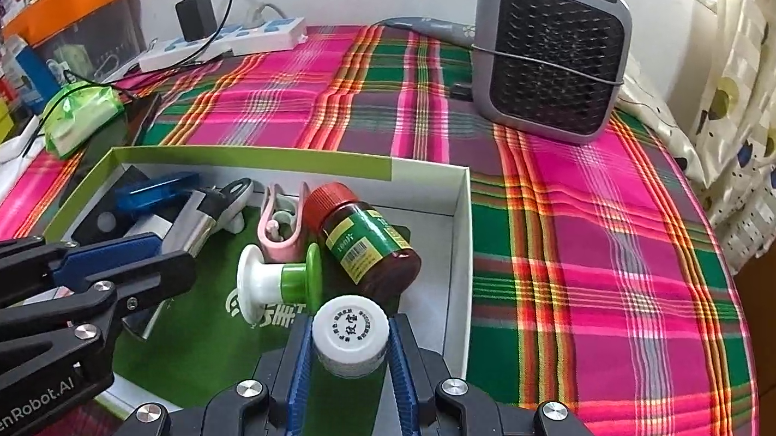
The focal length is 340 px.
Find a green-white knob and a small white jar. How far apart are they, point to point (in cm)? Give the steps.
Green-white knob: pixel (284, 280), depth ~ 12.8 cm
Small white jar: pixel (350, 335), depth ~ 10.8 cm
Difference in the image plane ~ 3.0 cm
Depth difference = 12.8 - 10.8 = 2.0 cm
Distance = sqrt(difference in the image plane**2 + depth difference**2) = sqrt(3.0**2 + 2.0**2) = 3.6 cm
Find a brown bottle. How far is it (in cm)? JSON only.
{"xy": [372, 240], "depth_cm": 12.9}
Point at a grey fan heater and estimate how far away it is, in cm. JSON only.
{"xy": [554, 49], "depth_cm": 16.2}
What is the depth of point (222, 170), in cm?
18.6
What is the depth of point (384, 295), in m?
0.14
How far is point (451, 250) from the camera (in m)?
0.16
